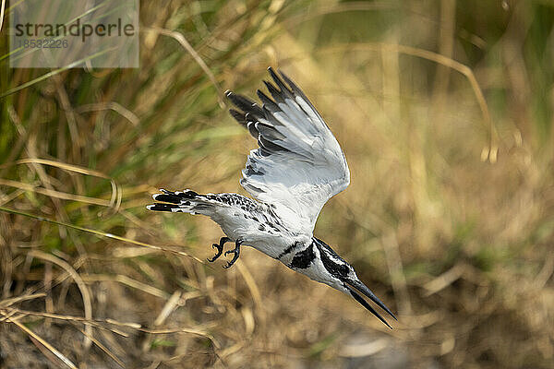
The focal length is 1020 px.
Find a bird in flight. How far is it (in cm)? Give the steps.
Location: (282, 189)
Edges: (269, 69), (387, 326)
Apparent size = sqrt((387 - 269)**2 + (326 - 69)**2) = 283 px
True size ~ 26.5 cm
Distance = focal length * true size / apparent size = 1020 * 26.5 / 283 = 95.5 cm
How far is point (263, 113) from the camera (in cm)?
97.4
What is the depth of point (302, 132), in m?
0.96
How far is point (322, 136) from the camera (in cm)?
94.9
